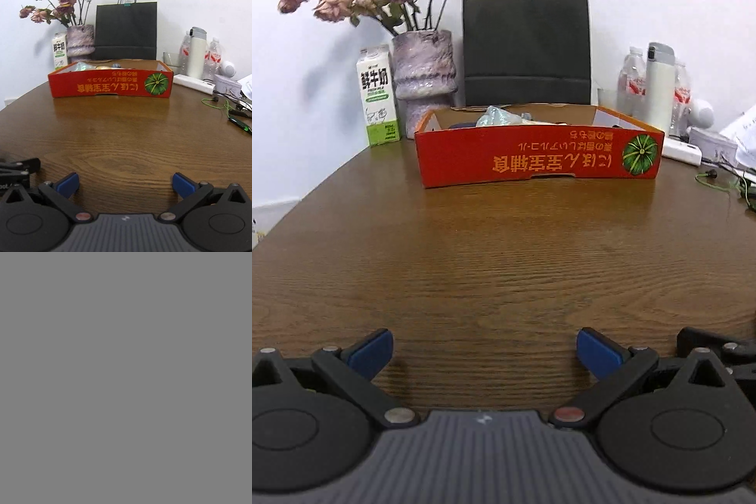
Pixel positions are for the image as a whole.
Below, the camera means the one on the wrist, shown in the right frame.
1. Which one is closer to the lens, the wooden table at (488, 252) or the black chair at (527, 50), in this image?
wooden table
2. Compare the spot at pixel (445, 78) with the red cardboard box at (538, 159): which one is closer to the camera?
red cardboard box at (538, 159)
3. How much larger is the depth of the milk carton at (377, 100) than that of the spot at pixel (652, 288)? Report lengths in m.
0.325
